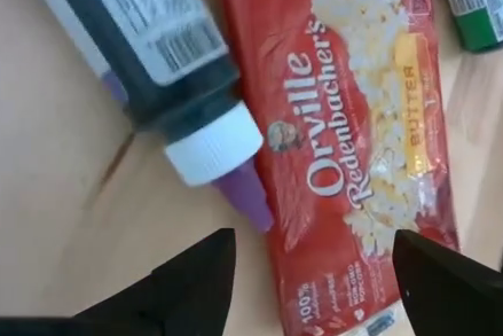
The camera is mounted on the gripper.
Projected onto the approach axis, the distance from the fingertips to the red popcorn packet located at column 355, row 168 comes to 2.0 inches.
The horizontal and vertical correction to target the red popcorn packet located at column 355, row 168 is 0.8 inches to the right and 0.3 inches up.
